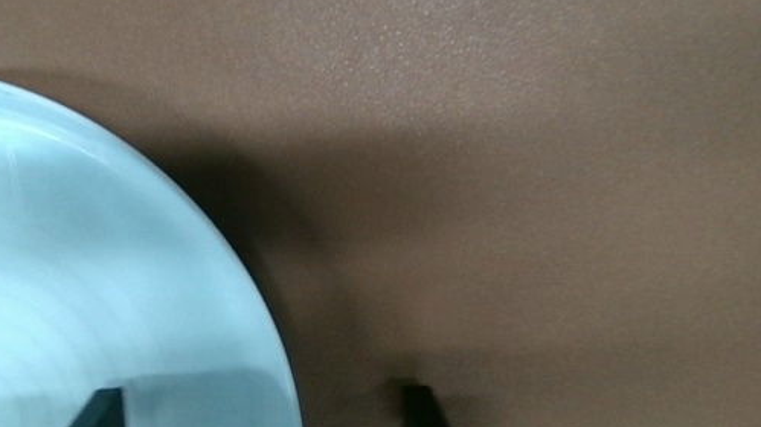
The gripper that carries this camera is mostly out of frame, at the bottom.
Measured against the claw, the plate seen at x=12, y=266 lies left.
